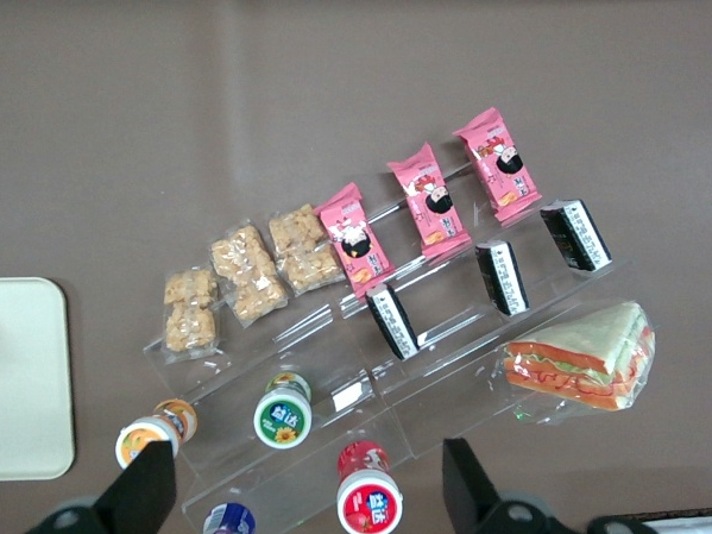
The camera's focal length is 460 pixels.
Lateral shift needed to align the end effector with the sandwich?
right 0.208 m

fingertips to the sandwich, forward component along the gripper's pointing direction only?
0.207 m

